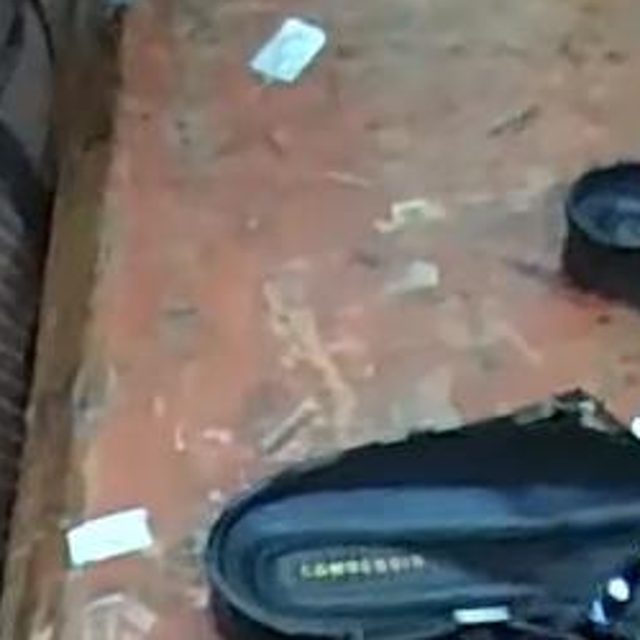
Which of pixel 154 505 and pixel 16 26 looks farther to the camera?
pixel 16 26

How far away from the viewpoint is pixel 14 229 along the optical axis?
0.681 m

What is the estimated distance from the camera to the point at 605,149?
660mm

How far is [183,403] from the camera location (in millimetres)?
556

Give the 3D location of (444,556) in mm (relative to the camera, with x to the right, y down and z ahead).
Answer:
(39, 74, 511)

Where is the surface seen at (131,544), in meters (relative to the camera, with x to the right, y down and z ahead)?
(-0.059, 0.070, 0.515)

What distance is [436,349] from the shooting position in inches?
22.88

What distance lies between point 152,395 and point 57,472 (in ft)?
0.134

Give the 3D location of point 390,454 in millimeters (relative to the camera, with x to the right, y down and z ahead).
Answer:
(22, 41, 504)

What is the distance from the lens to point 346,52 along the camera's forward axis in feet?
2.338

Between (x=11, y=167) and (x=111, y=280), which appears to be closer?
(x=111, y=280)

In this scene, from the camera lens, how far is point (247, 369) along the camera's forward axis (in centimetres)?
56.8

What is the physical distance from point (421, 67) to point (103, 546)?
0.282 m

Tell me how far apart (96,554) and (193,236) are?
14.8 centimetres

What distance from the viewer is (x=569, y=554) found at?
506 mm

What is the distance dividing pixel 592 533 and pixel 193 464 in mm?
130

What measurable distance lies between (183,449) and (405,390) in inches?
3.29

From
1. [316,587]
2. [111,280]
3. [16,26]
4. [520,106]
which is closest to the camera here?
[316,587]

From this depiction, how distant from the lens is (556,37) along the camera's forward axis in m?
0.722

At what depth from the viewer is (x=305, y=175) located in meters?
0.647

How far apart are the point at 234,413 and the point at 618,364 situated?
142 mm

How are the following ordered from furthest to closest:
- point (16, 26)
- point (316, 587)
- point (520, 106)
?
1. point (16, 26)
2. point (520, 106)
3. point (316, 587)

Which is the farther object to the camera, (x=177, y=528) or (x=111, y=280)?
(x=111, y=280)
